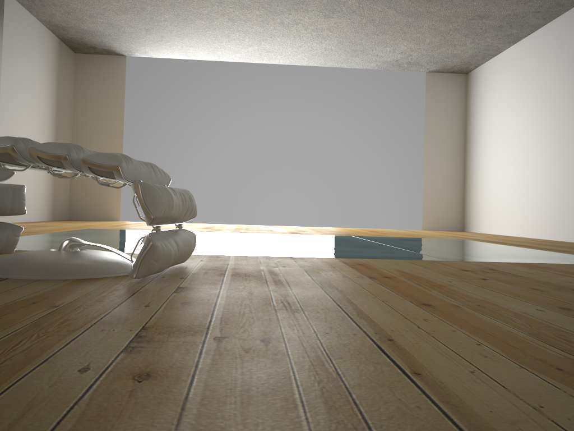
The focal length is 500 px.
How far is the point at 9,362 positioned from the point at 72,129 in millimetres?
7257

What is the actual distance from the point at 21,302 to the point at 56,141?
20.4ft

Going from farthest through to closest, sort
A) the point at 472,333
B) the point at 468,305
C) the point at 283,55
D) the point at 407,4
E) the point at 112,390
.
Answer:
the point at 283,55 → the point at 407,4 → the point at 468,305 → the point at 472,333 → the point at 112,390

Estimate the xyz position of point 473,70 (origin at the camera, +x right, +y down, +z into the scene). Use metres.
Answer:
(2.83, -1.96, 7.54)

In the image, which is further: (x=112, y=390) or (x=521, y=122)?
(x=521, y=122)

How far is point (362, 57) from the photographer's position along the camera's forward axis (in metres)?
7.09

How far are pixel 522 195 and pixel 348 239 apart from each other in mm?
3037

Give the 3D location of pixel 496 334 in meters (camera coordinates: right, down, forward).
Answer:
(0.41, 0.26, 0.96)

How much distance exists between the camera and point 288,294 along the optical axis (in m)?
1.35

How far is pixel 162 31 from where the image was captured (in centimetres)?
628

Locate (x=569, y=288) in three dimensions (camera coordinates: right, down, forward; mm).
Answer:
(942, 291, 1655)

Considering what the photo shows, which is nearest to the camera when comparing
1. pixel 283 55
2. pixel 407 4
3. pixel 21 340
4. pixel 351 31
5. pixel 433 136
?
pixel 21 340

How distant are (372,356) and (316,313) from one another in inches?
13.0

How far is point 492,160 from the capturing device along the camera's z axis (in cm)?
685

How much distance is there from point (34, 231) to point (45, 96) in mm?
3004

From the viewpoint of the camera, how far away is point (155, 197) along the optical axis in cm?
148

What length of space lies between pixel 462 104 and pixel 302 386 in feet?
25.6

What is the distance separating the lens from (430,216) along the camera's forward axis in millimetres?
7672

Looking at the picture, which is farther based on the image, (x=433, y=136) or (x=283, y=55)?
(x=433, y=136)

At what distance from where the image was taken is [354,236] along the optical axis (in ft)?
15.8

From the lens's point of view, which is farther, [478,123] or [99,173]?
[478,123]

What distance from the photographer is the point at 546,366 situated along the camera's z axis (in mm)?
768

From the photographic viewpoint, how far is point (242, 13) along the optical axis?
18.5 ft
